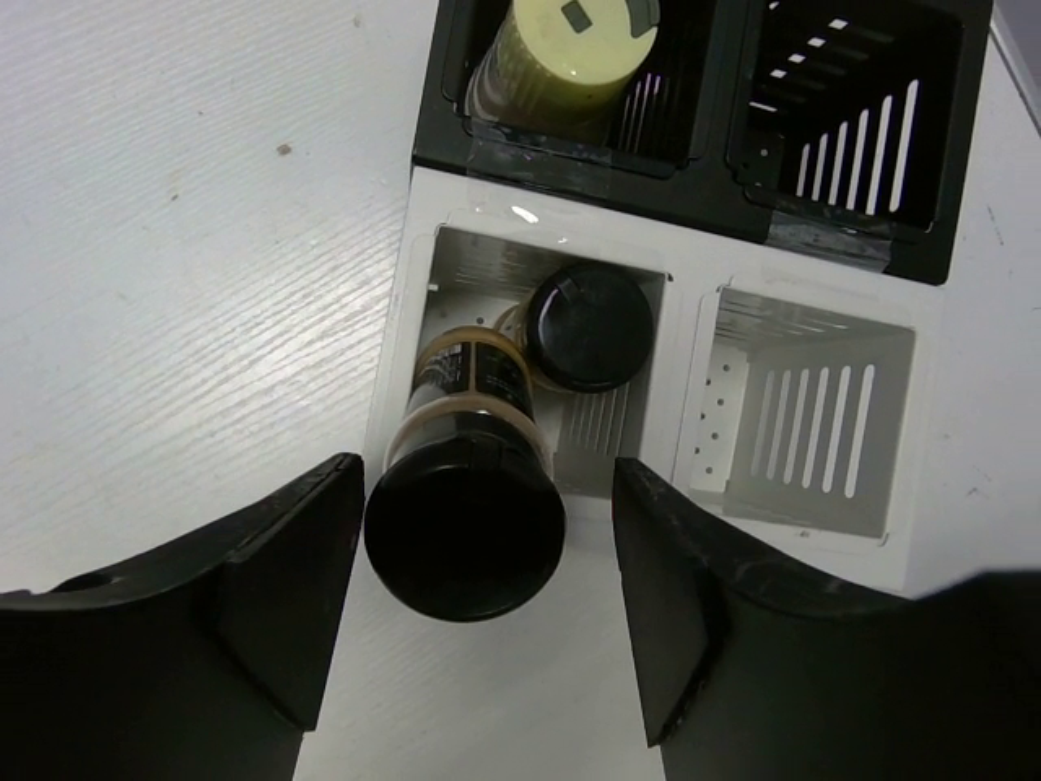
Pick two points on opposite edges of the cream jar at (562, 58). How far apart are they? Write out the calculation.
Physical span ≈ 4.7 cm
Edge pixels: (494, 42), (634, 75)
Span in pixels = sqrt((634 - 494)^2 + (75 - 42)^2) = 144 px
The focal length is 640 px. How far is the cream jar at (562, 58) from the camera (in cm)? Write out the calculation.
Distance from the camera = focal length * physical span / span in pixels = 640 * 4.7 / 144 = 20.9 cm
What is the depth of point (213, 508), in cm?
30.5
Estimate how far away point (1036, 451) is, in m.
0.379
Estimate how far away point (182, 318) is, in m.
0.301
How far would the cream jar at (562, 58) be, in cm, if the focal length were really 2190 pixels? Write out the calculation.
Distance from the camera = focal length * physical span / span in pixels = 2190 * 4.7 / 144 = 71.5 cm
